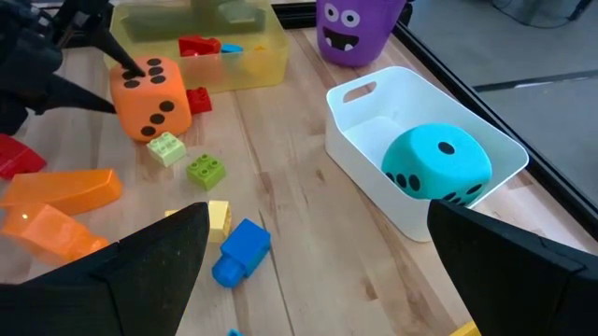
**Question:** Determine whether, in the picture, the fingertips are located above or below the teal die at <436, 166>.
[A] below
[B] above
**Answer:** A

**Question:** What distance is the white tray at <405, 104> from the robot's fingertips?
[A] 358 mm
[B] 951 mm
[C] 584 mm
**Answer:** A

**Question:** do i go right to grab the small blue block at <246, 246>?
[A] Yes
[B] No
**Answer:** B

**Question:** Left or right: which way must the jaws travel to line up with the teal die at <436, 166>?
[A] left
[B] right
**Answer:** B

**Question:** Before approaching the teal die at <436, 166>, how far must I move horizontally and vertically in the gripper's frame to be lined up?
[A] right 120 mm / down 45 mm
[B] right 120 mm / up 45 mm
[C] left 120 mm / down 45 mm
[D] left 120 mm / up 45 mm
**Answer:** A

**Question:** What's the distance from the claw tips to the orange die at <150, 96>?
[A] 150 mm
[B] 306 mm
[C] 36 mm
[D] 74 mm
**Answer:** B

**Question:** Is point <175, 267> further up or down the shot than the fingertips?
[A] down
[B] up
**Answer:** A

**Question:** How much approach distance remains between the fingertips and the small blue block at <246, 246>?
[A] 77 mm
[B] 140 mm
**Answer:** B

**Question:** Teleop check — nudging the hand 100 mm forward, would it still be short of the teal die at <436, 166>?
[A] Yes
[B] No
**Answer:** A

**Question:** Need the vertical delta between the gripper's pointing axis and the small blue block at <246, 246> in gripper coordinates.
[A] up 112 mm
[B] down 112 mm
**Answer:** B

